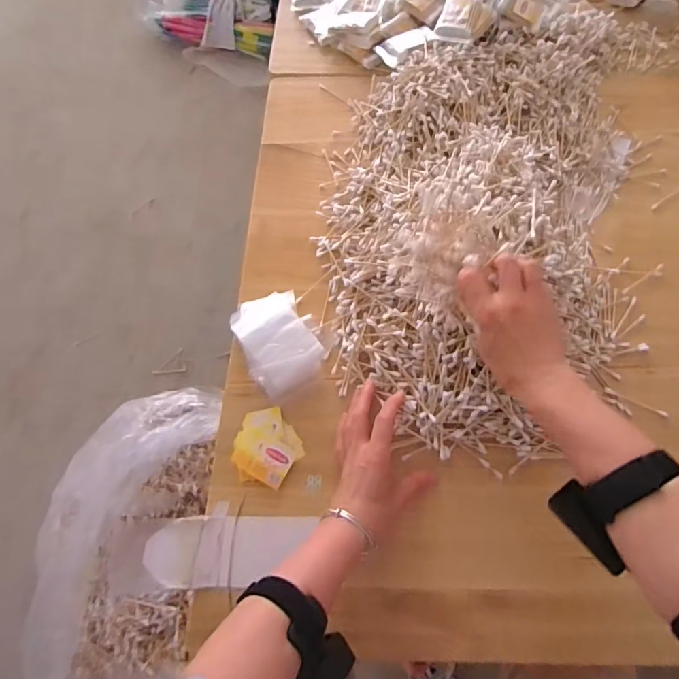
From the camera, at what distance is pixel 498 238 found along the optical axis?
487 millimetres

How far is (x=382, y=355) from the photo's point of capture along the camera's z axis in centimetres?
54.0

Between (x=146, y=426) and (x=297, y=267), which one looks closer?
(x=297, y=267)

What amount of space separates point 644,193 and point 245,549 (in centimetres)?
62.9

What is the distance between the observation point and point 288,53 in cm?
71.9

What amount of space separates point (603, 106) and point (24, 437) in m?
1.391

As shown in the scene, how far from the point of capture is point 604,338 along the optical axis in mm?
519

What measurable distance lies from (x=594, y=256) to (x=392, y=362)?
0.287 metres

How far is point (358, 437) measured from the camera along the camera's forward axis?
19.52 inches

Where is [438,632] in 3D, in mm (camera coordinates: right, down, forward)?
(96, 267, 475)

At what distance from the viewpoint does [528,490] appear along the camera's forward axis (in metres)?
0.490

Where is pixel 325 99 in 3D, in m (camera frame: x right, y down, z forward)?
(-0.019, -0.364, 0.680)

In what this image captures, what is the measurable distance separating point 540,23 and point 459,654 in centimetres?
77.5

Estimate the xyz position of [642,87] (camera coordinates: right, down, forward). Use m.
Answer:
(0.441, -0.366, 0.605)

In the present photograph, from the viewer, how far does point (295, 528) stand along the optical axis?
1.703 feet

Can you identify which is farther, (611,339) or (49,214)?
(49,214)

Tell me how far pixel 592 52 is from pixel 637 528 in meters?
0.651

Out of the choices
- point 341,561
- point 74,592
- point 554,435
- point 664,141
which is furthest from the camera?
point 74,592

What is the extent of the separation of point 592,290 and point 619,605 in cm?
31.2

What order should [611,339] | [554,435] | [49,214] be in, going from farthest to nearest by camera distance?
[49,214], [611,339], [554,435]

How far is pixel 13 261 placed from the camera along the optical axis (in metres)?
1.300

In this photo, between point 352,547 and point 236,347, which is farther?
point 236,347

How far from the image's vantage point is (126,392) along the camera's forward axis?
1.094 m
